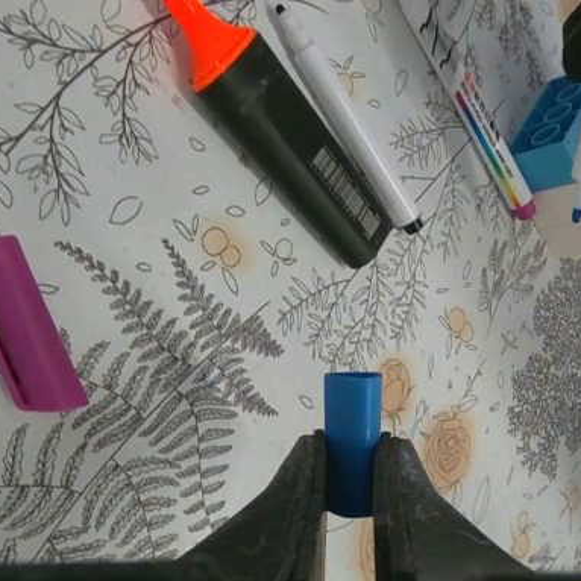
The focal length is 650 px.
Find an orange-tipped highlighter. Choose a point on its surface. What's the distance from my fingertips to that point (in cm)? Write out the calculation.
Where the fingertips would meet: at (359, 453), depth ≈ 14.9 cm
Orange-tipped highlighter: at (243, 84), depth ≈ 17.7 cm
Ahead = object depth − fingertip depth = 17.7 − 14.9 = 2.8 cm
Right of the fingertips ≈ -3.2 cm
Down from the fingertips ≈ -9.7 cm
Distance = √(ahead² + right² + down²) = √(2.8² + (-3.2)² + (-9.7)²) = 10.6 cm
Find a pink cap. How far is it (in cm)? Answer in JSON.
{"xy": [5, 299], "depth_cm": 14.4}
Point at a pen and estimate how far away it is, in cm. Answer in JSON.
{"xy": [310, 59], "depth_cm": 20.6}
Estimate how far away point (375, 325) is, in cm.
23.1
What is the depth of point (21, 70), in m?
0.15
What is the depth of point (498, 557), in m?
0.08
